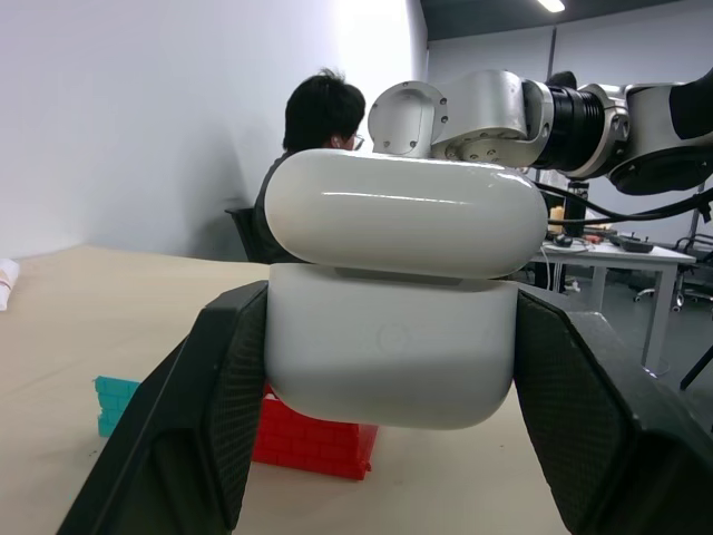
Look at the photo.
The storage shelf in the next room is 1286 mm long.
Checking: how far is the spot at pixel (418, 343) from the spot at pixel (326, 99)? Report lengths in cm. A string stretched from the spot at pixel (418, 343) to the spot at pixel (326, 99) would measure 108.7 centimeters.
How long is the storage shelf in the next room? The storage shelf in the next room is 1286 mm long.
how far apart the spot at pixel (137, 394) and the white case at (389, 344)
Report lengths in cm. The 3D distance between the spot at pixel (137, 394) and the white case at (389, 344) comes to 4.3 centimeters.
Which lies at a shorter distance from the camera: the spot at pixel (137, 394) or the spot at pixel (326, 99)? In the depth comparison of the spot at pixel (137, 394) and the spot at pixel (326, 99), the closer one is the spot at pixel (137, 394).
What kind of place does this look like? It looks like an indoor lab or office with pale walls.
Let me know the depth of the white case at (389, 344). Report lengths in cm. The distance from the camera to the white case at (389, 344) comes out to 8.2 centimeters.
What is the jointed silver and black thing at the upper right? It is a robot arm.
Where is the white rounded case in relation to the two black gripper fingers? Between them.
